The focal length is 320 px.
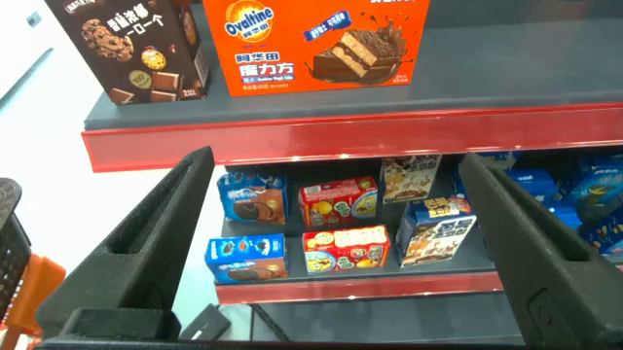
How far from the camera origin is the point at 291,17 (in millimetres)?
236

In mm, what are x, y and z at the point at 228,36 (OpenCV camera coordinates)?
(-64, -112, 245)

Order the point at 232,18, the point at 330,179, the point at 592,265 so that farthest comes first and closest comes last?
the point at 330,179, the point at 232,18, the point at 592,265

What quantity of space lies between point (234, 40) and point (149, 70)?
3.21 inches

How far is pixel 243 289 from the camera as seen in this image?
561 millimetres

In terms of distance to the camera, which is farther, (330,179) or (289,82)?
(330,179)

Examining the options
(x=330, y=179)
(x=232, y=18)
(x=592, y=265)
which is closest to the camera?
(x=592, y=265)

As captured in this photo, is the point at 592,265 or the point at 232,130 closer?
the point at 592,265

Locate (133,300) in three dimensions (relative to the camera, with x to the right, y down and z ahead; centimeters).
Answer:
(-4.1, 2.8, 7.3)

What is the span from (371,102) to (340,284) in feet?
1.260

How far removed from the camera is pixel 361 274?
0.554 meters

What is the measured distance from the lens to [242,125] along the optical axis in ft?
0.898

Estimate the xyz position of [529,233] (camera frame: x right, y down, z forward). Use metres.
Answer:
(0.060, 0.015, 0.086)

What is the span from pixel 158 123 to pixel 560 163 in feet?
2.304

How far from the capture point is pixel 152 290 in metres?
0.082

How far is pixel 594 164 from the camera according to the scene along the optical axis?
546 millimetres

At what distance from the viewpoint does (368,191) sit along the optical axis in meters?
0.584

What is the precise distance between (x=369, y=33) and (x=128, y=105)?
22.6 cm

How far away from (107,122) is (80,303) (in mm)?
269

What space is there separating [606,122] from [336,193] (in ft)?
1.272

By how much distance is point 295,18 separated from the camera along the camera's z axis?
237mm

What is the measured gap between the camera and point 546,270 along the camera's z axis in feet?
0.258

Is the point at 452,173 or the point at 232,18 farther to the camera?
the point at 452,173
